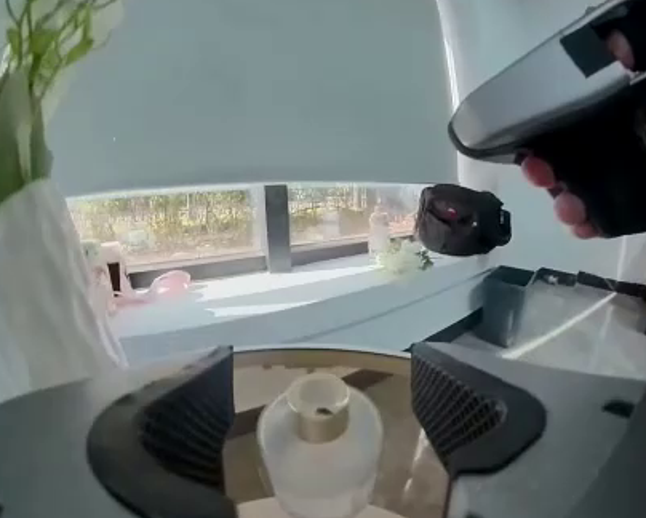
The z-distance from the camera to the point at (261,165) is 0.670m.
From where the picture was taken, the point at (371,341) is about 0.746m away.
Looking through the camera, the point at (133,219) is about 0.722m away.
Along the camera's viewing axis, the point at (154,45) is 0.440m out.
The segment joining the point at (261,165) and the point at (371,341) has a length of 0.641m.
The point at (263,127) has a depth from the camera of 0.645m.
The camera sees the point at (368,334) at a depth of 0.730m.
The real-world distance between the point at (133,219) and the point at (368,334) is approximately 0.890m.
